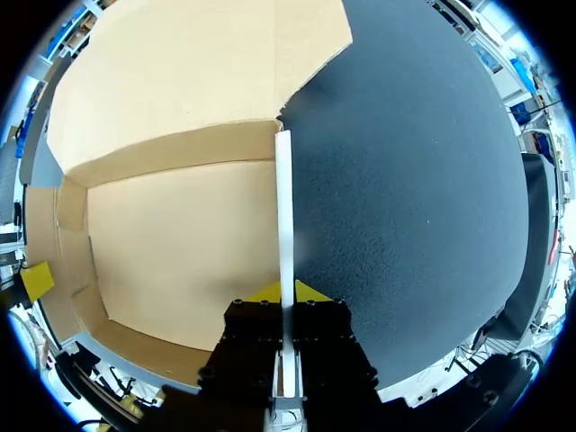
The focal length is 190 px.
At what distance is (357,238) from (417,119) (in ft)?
0.36

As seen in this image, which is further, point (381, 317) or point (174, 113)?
point (381, 317)

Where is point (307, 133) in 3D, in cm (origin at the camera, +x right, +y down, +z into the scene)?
(1.1, -5.2, 11.1)

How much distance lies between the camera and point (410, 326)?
113 mm

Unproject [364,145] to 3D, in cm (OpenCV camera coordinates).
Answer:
(4.8, -4.6, 11.1)

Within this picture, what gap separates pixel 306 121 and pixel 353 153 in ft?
0.12

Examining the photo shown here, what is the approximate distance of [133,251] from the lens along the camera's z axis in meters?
0.13

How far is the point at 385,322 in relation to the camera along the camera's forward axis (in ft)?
0.37

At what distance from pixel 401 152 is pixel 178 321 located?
230 mm

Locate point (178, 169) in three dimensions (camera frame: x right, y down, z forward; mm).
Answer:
(-85, -36, 124)

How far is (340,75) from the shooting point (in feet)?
0.36

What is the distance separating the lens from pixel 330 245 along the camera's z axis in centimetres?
11.1

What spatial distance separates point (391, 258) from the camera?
11.2cm

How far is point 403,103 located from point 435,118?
0.04 m

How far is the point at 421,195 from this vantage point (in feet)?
0.37

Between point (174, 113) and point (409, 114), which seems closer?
point (174, 113)

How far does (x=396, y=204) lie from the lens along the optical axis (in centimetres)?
11.1

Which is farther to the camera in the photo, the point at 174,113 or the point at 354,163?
the point at 354,163

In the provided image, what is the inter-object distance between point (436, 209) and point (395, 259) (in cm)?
5.2

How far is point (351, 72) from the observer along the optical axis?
11.1cm

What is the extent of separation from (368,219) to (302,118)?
77 millimetres
